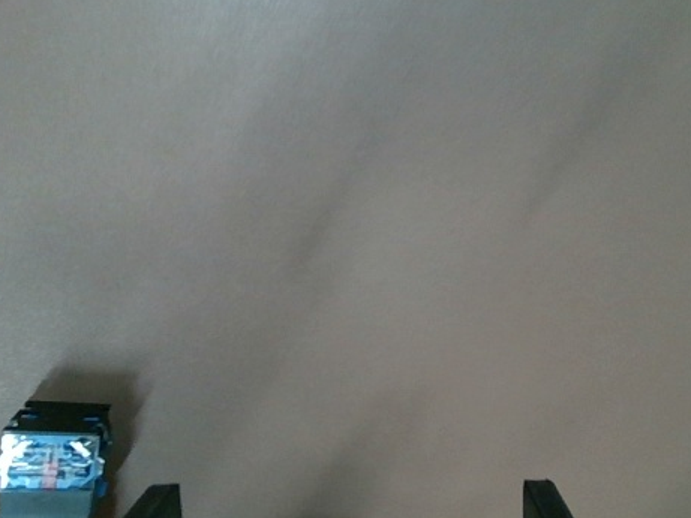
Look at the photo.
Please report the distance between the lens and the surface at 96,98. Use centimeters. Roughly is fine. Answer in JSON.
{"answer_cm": 23}

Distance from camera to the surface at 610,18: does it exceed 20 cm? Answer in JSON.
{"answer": true}

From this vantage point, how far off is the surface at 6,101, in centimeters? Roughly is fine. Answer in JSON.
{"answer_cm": 22}

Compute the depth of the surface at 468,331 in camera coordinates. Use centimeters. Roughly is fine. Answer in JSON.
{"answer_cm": 28}

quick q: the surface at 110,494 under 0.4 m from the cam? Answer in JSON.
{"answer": true}

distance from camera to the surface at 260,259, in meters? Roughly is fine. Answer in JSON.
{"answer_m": 0.25}

